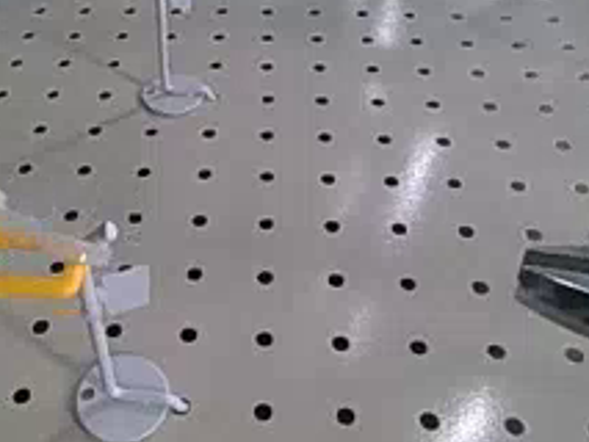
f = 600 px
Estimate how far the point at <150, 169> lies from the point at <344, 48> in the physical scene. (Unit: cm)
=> 14.5 cm
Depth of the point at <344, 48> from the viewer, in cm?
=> 35.8 cm
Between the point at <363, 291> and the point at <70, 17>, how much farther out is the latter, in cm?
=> 11.6 cm
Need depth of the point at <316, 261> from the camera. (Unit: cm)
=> 25.5 cm
